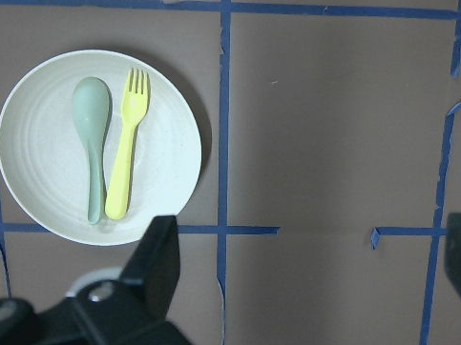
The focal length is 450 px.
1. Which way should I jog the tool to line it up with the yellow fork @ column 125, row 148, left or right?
left
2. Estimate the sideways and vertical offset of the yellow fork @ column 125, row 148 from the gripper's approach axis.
17.3 cm to the left; 5.1 cm down
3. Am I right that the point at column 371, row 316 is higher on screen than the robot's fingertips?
no
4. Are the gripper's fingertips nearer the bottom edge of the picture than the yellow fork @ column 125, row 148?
yes
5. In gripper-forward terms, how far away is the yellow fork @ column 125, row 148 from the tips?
~28.3 cm
